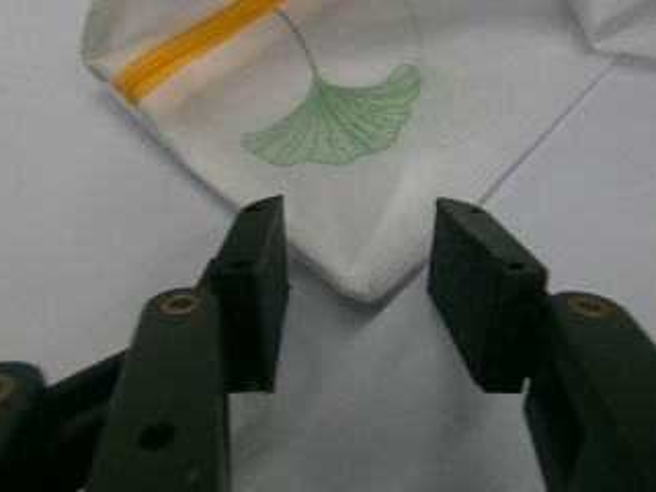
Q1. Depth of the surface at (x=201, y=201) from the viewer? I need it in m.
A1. 0.122 metres

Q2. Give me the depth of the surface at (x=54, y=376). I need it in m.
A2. 0.105 metres

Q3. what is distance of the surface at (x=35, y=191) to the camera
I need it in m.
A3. 0.126 metres

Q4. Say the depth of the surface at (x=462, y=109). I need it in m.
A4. 0.128 metres

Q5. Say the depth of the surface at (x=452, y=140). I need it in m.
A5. 0.124 metres

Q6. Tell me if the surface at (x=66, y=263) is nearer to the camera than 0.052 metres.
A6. Nope

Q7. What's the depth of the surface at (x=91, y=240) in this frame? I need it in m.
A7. 0.119 metres

